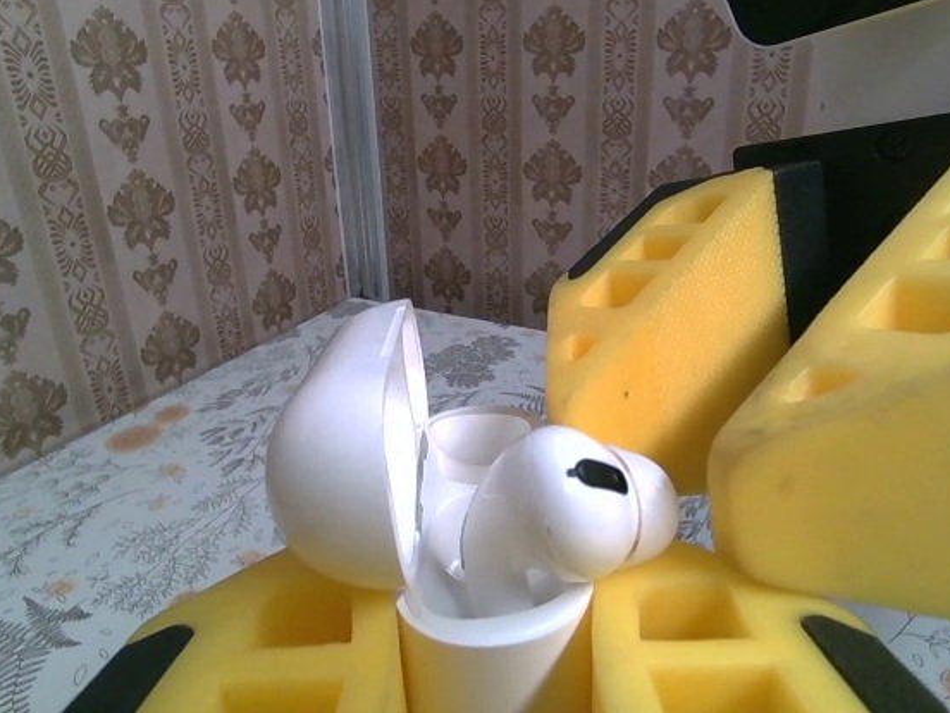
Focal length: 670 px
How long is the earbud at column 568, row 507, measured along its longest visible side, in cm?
2.4 centimeters.

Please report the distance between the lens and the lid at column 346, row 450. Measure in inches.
2.7 inches.

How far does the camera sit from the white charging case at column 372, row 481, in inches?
2.7 inches.

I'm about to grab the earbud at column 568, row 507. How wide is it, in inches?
0.6 inches.

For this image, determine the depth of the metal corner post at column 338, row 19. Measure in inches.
30.5 inches.

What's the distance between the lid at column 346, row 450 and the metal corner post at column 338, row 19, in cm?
79.9 centimeters.

